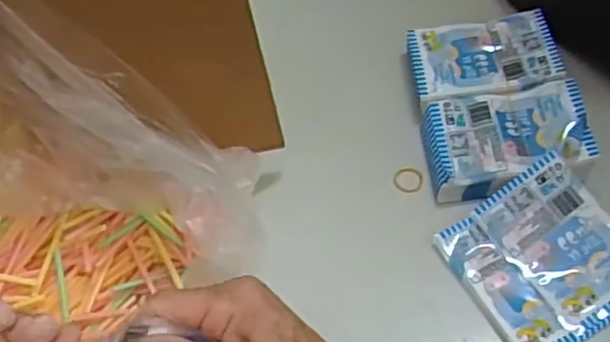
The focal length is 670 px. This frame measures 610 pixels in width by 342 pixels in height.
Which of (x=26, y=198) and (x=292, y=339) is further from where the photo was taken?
(x=26, y=198)

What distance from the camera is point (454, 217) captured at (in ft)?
1.48

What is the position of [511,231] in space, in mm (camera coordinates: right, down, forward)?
(137, 40, 438)

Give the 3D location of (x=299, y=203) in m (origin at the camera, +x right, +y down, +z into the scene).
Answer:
(-0.004, 0.023, 0.465)

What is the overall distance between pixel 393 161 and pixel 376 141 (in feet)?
0.07

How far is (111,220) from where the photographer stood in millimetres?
449

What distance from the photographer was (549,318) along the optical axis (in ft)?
1.34

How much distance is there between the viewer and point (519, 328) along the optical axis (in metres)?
0.41

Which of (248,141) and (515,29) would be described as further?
(515,29)

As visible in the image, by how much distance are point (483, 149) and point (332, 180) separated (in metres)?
0.11

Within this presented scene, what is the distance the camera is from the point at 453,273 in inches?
16.94

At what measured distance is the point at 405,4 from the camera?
22.25 inches

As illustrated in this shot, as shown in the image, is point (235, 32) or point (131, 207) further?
point (131, 207)

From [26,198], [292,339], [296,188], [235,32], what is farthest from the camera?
[296,188]

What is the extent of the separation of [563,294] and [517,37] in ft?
0.66

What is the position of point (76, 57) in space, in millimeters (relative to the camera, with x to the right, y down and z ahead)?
(-119, -59, 357)

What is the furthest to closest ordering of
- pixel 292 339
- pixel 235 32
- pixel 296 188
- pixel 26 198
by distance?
pixel 296 188 → pixel 26 198 → pixel 235 32 → pixel 292 339

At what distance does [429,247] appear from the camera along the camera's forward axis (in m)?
0.44

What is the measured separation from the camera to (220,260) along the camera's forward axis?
0.39 m

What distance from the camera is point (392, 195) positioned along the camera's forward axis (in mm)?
468

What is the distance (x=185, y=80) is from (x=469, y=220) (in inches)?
8.15

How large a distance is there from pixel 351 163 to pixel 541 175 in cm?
13.2

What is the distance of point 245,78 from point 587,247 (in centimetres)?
24.4
